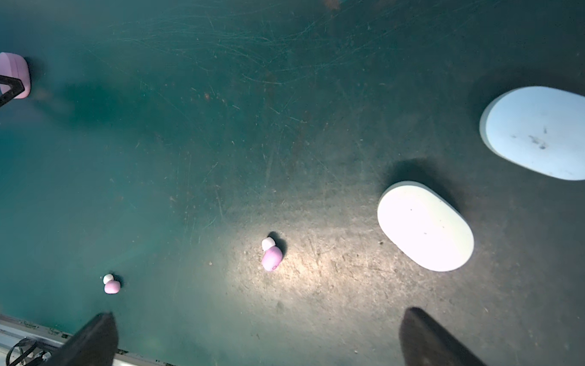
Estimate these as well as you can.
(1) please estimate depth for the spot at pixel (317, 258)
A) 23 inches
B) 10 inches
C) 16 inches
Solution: B
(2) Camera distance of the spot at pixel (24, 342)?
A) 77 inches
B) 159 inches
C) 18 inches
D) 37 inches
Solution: C
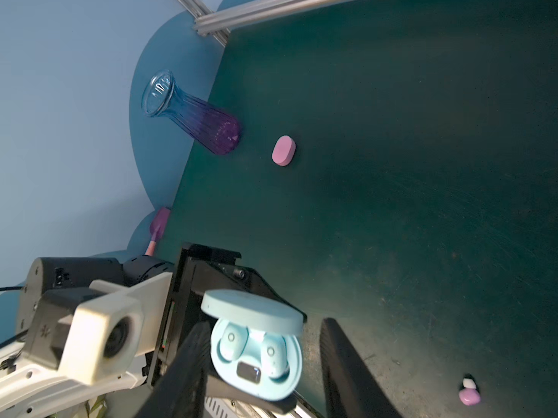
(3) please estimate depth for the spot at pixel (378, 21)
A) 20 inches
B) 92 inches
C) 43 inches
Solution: A
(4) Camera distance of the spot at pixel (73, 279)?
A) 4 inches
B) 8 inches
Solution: B
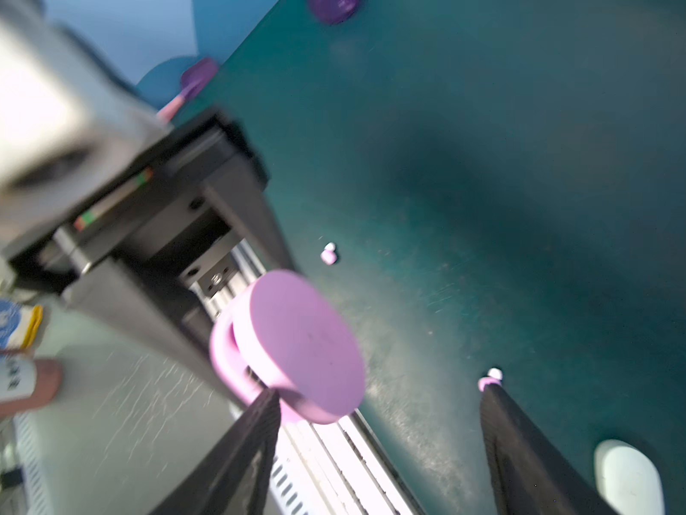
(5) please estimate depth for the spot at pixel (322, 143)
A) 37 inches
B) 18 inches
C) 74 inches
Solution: B
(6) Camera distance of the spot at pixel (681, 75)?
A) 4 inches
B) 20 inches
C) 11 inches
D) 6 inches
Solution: C
